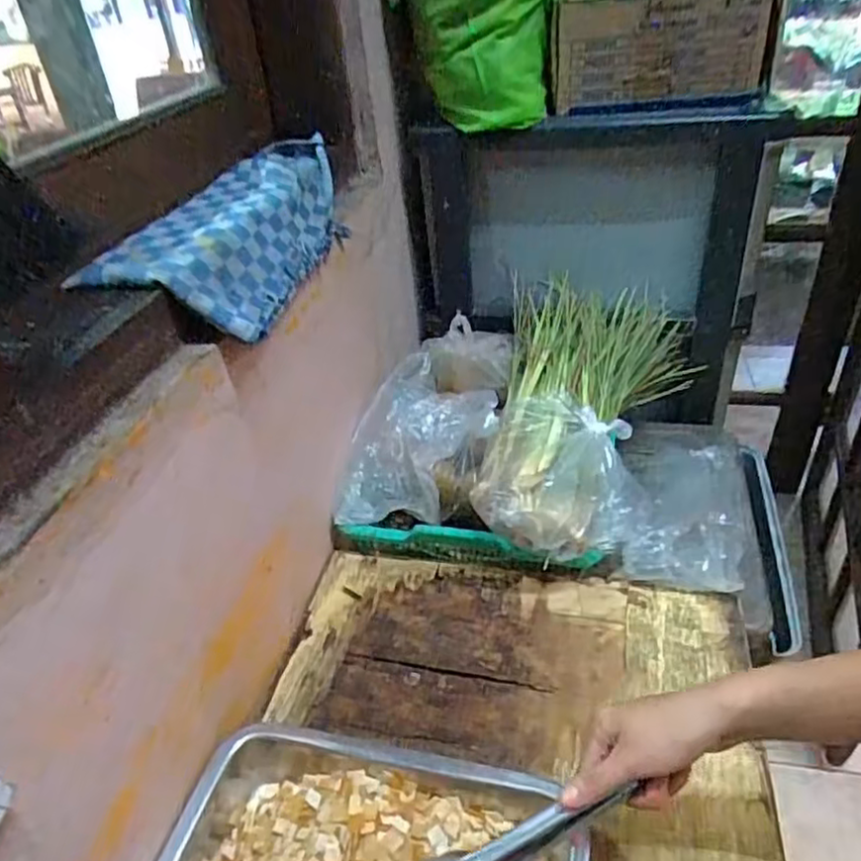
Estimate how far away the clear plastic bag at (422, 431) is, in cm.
84.6
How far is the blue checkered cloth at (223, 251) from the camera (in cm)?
63.2
